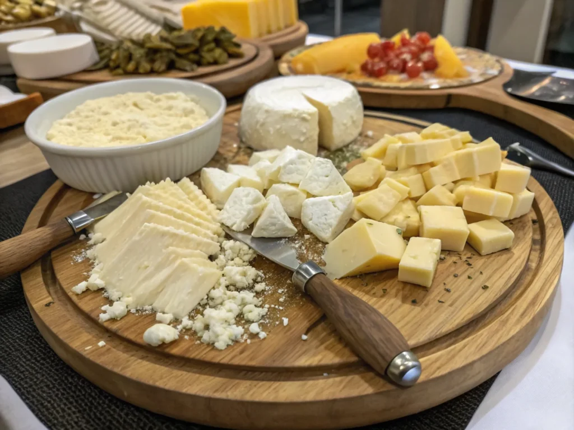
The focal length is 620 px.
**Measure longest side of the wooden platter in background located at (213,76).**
Roughly 28.6 centimetres.

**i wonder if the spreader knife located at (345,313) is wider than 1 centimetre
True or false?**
True.

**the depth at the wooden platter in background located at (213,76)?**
Roughly 68.2 centimetres.

